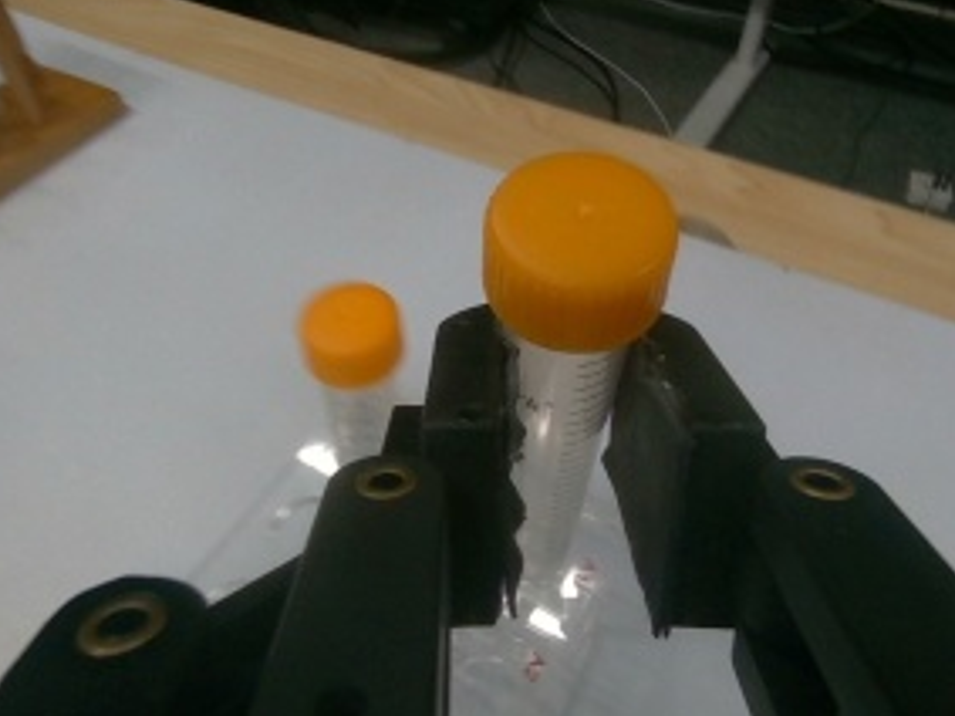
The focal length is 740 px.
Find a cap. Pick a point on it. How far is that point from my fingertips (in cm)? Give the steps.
Where the fingertips would meet: pixel (546, 373), depth ≈ 11.2 cm
Cap: pixel (352, 342), depth ≈ 14.4 cm
Forward = object depth − fingertip depth = 14.4 − 11.2 = 3.2 cm
Right of the fingertips ≈ -3.5 cm
Down from the fingertips ≈ -0.4 cm
Total distance = √(forward² + right² + down²) = √(3.2² + (-3.5)² + (-0.4)²) = 4.8 cm
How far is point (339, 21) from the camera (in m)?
1.569
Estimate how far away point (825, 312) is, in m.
0.310
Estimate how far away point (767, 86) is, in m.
1.601
